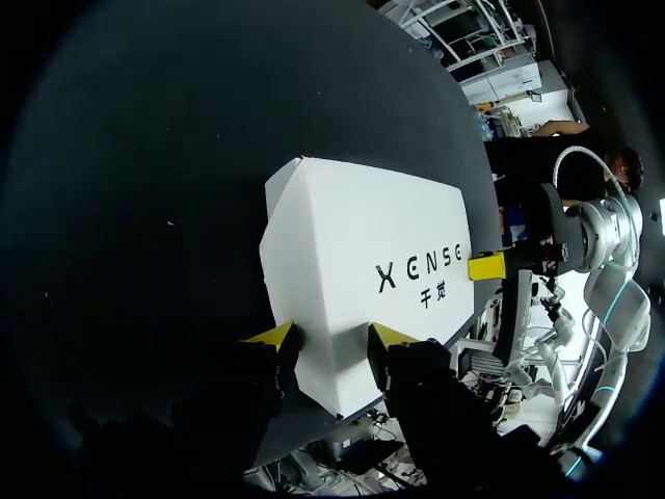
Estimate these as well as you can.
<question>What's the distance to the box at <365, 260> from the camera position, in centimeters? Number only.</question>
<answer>11.1</answer>
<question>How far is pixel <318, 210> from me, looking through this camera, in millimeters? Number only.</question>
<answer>94</answer>
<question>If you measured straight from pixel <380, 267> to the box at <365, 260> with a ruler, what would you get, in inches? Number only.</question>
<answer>0.5</answer>
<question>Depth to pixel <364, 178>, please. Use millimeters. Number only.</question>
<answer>114</answer>
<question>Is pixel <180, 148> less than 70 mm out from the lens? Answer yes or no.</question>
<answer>No.</answer>
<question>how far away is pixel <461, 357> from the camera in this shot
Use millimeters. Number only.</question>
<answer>1341</answer>
